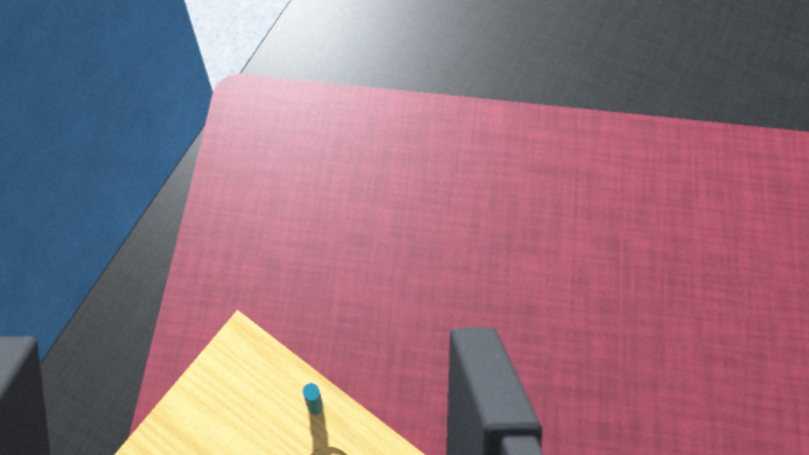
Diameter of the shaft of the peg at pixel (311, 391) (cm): 1 cm
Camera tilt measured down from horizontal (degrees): 67°
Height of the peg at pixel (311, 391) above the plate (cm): 4 cm
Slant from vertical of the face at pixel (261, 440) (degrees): 90°
